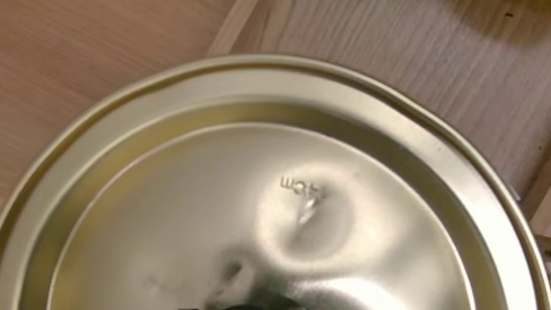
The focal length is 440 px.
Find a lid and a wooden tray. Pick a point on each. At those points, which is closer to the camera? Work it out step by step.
Lid: at (233, 180), depth: about 13.5 cm
Wooden tray: at (524, 65), depth: about 19.6 cm
Compare the depths: 13.5 < 19.6
Closer to the camera: lid
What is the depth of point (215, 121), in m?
0.133
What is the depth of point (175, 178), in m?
0.137
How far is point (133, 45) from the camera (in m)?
0.205
